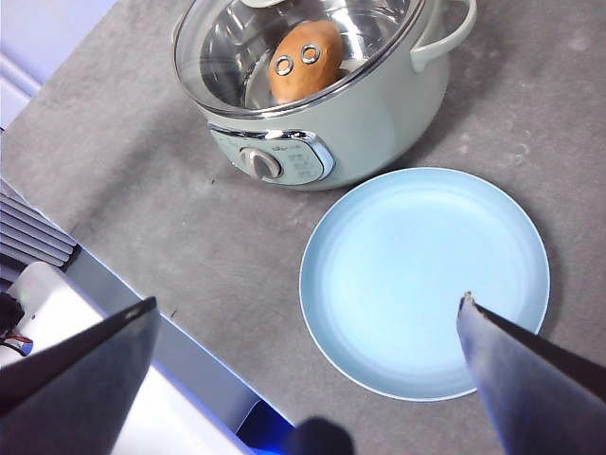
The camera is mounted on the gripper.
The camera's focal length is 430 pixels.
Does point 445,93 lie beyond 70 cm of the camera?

No.

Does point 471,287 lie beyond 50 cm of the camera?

No.

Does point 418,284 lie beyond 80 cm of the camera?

No.

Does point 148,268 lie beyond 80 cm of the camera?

No.

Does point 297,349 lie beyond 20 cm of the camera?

Yes.

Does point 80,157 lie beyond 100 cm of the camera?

No.

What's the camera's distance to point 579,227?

34.5 cm.

